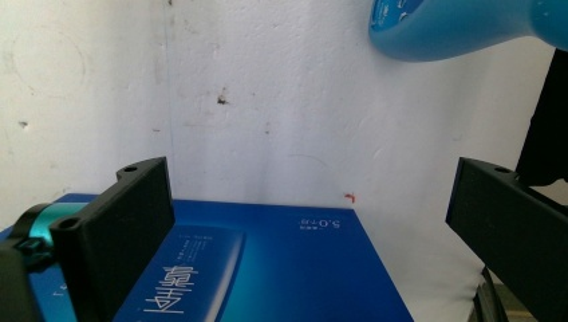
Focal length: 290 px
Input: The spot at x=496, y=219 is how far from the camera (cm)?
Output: around 7.9 centimeters
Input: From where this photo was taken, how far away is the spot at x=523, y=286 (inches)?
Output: around 2.8 inches
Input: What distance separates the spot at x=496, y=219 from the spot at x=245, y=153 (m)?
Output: around 0.184 meters
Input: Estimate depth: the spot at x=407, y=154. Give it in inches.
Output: around 9.7 inches
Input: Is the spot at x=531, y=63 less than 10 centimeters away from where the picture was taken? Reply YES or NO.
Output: NO
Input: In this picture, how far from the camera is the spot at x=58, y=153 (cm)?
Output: around 23.1 centimeters
